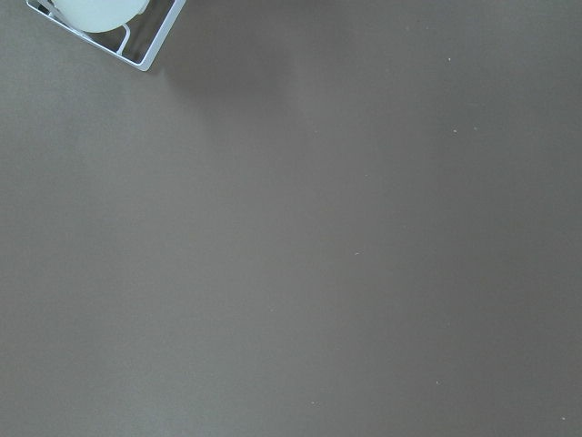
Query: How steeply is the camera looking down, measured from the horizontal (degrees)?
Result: 86
